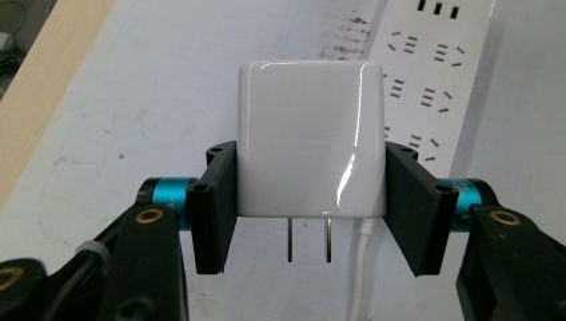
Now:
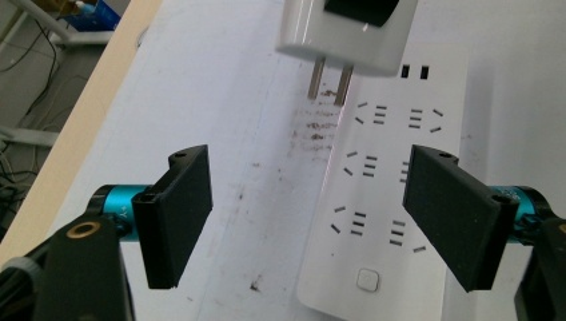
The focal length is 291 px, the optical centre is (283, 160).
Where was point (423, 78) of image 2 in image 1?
[453, 17]
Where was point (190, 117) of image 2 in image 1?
[213, 22]
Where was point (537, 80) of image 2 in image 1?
[538, 37]
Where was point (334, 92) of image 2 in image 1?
[364, 21]
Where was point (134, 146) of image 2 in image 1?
[149, 44]
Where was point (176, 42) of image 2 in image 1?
out of view
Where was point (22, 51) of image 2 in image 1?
out of view
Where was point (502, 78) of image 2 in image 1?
[512, 31]
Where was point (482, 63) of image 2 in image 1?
[498, 15]
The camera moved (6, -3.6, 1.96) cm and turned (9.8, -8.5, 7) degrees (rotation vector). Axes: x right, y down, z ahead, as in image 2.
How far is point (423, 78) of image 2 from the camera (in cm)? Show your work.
In image 1: (453, 17)
Lens distortion: small
Without the rotation = (453, 17) rotated by (-9.8, 8.5, -7) degrees = (484, 42)
Shift in x = 484 - 423 = 61 px
Pixels from centre = 484 - 283 = 201 px
Depth = (focal length × move right - pixels from centre × move ahead) / shift = (291 × 6 - 201 × 1.96) / 61 = (1746 - 393.96) / 61 = 1352.04 / 61 = 22.2 cm
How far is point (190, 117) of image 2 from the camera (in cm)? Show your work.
In image 1: (213, 22)
Lens distortion: small
Without the rotation = (213, 22) rotated by (-9.8, 8.5, -7) degrees = (248, 88)
Shift in x = 248 - 190 = 58 px
Pixels from centre = 248 - 283 = -35 px
Depth = (focal length × move right - pixels from centre × move ahead) / shift = (291 × 6 - (-35) × 1.96) / 58 = (1746 - (-68.6)) / 58 = 1814.6 / 58 = 31.3 cm
